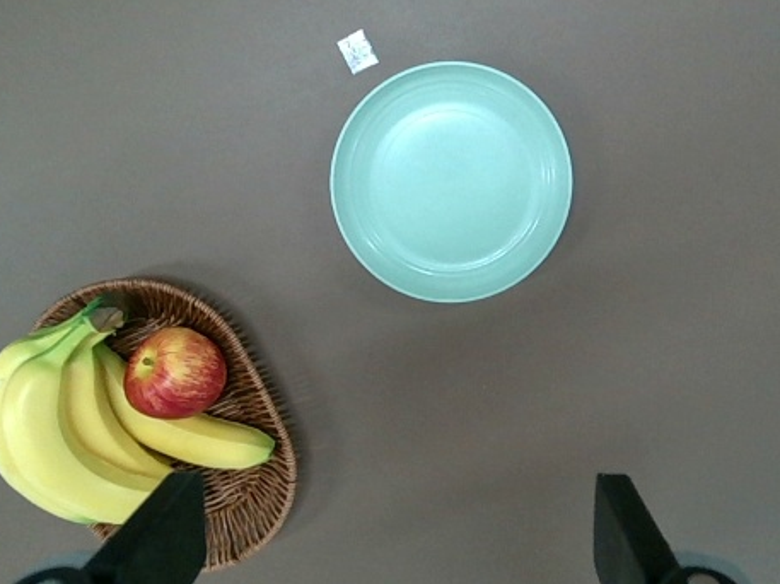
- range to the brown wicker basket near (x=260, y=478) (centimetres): 60
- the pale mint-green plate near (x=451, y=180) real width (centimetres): 20
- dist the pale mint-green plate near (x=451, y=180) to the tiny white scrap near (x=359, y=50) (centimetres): 13
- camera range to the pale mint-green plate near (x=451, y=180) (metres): 0.56
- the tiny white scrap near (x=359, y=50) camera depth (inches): 21
